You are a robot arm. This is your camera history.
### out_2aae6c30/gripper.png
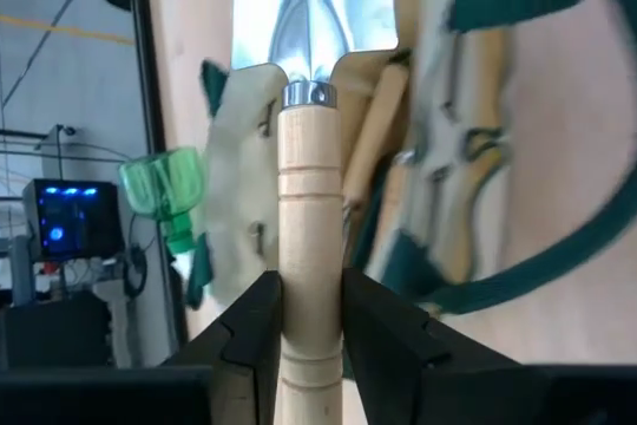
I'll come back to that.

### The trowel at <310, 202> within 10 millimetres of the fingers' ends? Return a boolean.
False

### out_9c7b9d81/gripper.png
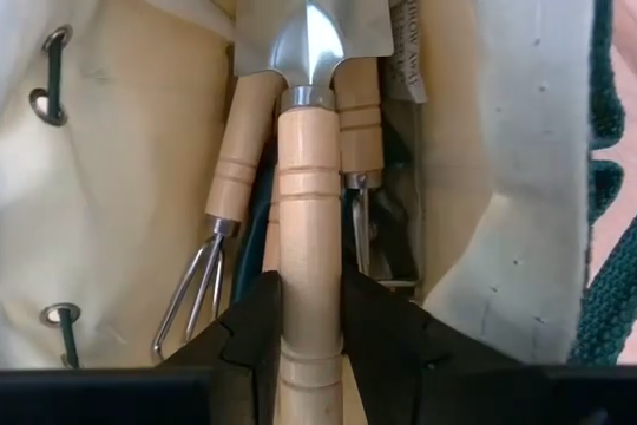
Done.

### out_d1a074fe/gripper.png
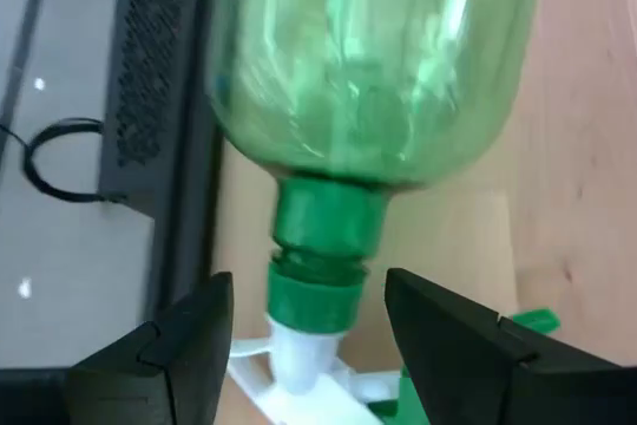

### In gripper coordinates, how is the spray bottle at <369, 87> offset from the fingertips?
For the jaws to reach the spray bottle at <369, 87>, they need to travel 13 millimetres right, 53 millimetres up and 1 millimetre back.

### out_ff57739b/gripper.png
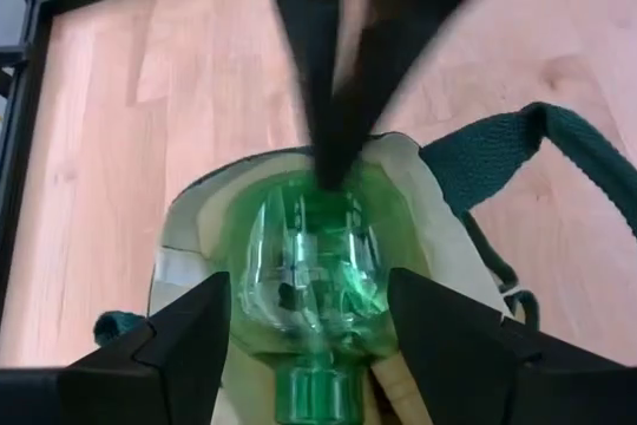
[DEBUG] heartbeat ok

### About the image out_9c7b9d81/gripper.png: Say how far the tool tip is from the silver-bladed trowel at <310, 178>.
The silver-bladed trowel at <310, 178> lies roughly 31 millimetres from the fingertips.

